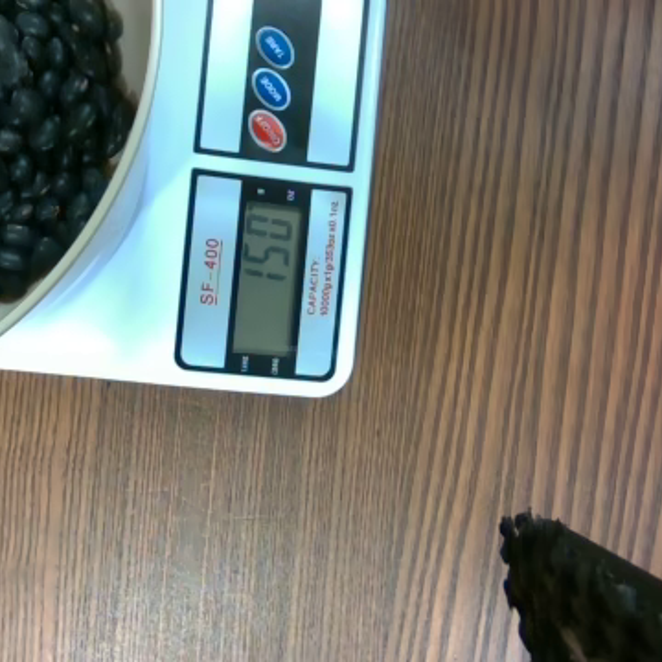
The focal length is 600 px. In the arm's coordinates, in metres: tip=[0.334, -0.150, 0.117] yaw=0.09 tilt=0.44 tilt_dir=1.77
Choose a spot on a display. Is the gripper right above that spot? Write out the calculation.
Display: at (265, 311)
Spot straight below the gripper: (260, 419)
Gap right in the image ≈ 0.003 m
Gap up in the image ≈ 0.039 m
Image right, in the arm's axes = (cos(yaw), sin(yaw)) = (cos(0.09), sin(0.09)) = (0.996, 0.090)
Image up, in the arm's axes = (-sin(yaw), cos(yaw)) = (-0.090, 0.996)
Move = gap right * image right + gap up * image up = 0.003 * (0.996, 0.090) + 0.039 * (-0.090, 0.996) = (-0.001, 0.039) m
Goal = tip + move = (0.334, -0.150) + (-0.001, 0.039) = (0.333, -0.111) m
Length of the move = sqrt((-0.001)^2 + 0.039^2) = 0.039 m
Lined up (within 0.02 m)? 0.039 >= 0.02, so no
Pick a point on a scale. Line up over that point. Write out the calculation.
Scale: at (216, 306)
Spot straight below the gripper: (260, 419)
Gap right in the image ≈ -0.014 m
Gap up in the image ≈ 0.040 m
Image right, in the arm's axes = (cos(yaw), sin(yaw)) = (cos(0.09), sin(0.09)) = (0.996, 0.090)
Image up, in the arm's axes = (-sin(yaw), cos(yaw)) = (-0.090, 0.996)
Move = gap right * image right + gap up * image up = -0.014 * (0.996, 0.090) + 0.040 * (-0.090, 0.996) = (-0.018, 0.039) m
Goal = tip + move = (0.334, -0.150) + (-0.018, 0.039) = (0.316, -0.111) m
Length of the move = sqrt((-0.018)^2 + 0.039^2) = 0.043 m
Lined up before the move (within 0.02 m)? 0.043 >= 0.02, so no
